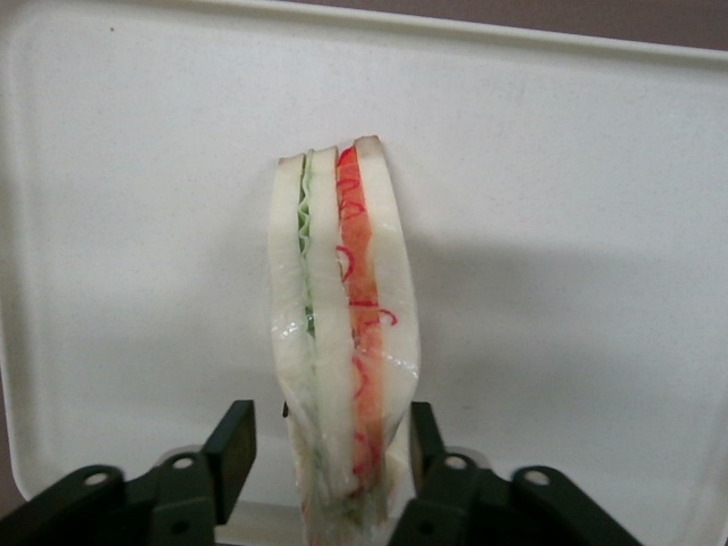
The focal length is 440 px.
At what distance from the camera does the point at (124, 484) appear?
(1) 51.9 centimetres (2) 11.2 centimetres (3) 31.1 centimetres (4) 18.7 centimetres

(2)

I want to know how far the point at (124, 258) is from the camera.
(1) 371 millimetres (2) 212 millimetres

(2)

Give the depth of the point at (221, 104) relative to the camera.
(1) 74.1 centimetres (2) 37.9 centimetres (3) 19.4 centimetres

(3)

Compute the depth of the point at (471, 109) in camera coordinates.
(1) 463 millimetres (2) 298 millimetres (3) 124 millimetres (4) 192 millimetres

(4)

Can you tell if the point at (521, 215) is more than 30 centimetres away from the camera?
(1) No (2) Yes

(1)

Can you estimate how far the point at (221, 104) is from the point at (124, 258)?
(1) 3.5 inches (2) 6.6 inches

(1)

